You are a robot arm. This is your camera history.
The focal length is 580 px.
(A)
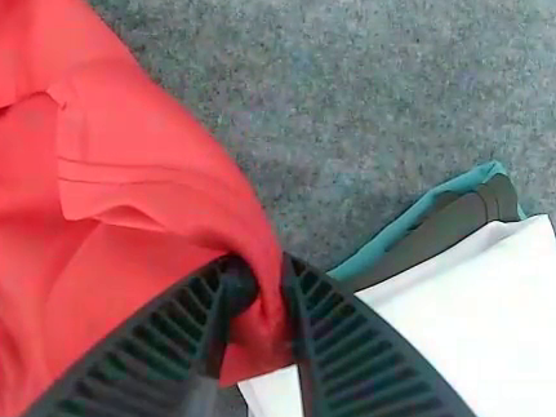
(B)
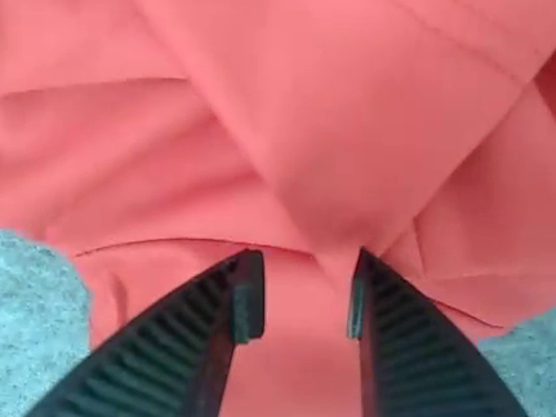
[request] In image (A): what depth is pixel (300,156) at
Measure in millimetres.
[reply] 302
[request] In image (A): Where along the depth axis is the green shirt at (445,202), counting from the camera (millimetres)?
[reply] 301
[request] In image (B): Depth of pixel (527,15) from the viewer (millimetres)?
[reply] 114
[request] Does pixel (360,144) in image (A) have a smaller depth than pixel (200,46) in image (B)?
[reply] No.
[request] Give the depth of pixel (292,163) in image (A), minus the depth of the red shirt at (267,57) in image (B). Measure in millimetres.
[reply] 178
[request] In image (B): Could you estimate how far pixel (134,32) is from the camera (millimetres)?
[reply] 128
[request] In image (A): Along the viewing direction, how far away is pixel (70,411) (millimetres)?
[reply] 89
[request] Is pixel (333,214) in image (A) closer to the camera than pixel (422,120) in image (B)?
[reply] No.
